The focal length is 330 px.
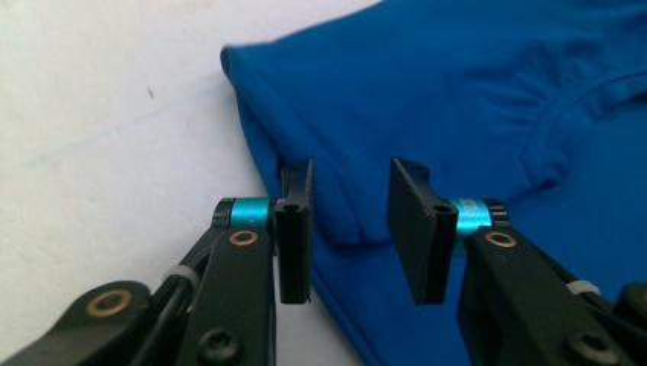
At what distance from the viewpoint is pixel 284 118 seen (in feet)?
0.428

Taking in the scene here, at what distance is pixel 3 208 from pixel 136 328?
107 millimetres

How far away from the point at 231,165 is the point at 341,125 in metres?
0.049

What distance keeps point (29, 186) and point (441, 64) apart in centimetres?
19.1

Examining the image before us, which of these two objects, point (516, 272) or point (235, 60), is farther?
point (235, 60)

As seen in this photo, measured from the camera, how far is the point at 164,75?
0.156 meters

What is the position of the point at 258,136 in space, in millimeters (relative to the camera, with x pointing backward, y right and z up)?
(-134, -26, 19)

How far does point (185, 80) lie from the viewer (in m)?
0.156

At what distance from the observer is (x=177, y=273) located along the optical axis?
6.8cm

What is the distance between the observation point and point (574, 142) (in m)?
0.167

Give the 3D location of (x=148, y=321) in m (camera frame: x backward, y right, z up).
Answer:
(-0.056, -0.030, -0.023)

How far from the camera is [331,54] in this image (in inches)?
6.48

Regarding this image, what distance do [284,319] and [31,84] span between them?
0.147 meters

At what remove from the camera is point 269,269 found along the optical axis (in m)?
0.063

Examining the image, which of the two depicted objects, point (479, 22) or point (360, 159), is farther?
point (479, 22)

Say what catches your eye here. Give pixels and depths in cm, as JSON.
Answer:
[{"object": "shirt", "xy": [458, 92], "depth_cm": 17.0}]

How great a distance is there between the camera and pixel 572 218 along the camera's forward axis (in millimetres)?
149
